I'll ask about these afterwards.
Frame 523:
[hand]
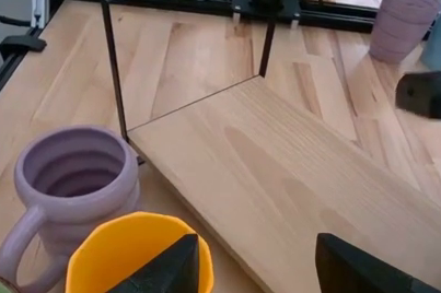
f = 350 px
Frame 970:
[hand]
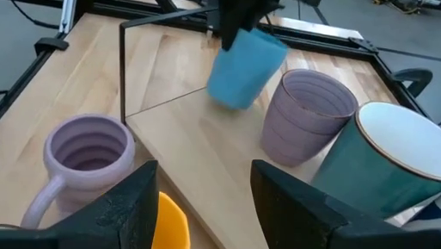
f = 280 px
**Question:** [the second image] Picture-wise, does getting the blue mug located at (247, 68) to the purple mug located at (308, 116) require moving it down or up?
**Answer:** Down

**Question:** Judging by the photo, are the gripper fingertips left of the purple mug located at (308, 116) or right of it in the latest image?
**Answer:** Left

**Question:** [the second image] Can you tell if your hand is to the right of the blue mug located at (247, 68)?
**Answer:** No

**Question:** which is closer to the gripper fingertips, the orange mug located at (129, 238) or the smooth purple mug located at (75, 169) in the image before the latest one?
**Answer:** The orange mug

